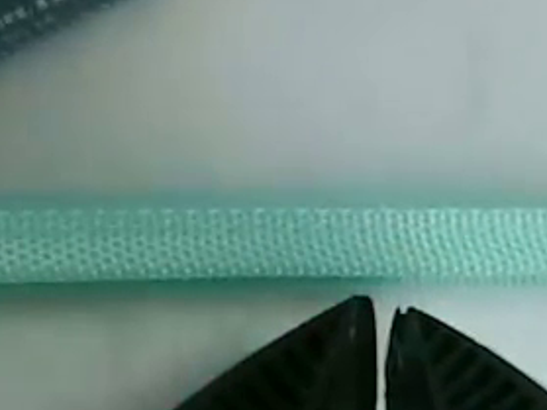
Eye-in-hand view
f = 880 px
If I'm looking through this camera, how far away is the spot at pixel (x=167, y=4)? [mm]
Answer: 147 millimeters
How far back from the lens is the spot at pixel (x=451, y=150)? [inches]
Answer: 5.6 inches
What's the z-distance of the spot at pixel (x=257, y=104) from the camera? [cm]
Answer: 14.4 centimeters
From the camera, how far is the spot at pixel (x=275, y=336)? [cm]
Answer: 14.1 centimeters
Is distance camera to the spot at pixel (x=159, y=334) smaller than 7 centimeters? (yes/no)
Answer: no
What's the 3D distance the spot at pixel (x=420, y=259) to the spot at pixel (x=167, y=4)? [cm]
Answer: 5.8 centimeters
